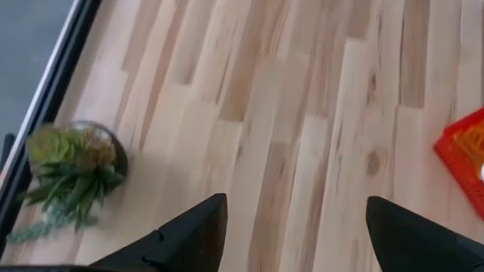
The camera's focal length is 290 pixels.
<question>Does hugging the left side of the frame give more or less clearance from the plant near column 70, row 152 than hugging the right side?</question>
<answer>Less.</answer>
<question>From the camera's view, is it false that the plant near column 70, row 152 is to the left of the gripper?</question>
<answer>No.</answer>
